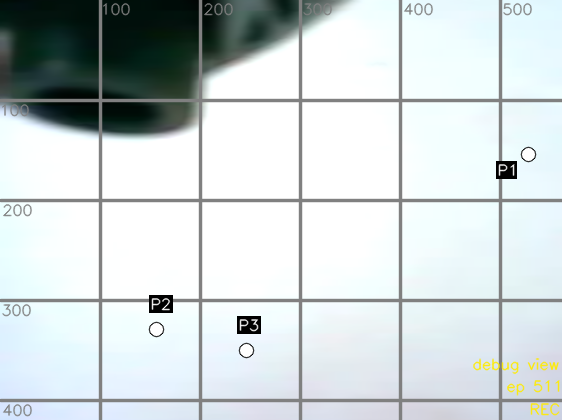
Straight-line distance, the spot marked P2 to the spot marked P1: 0.197m.
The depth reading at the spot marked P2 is 0.267m.
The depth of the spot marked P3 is 0.262m.
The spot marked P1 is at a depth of 0.244m.
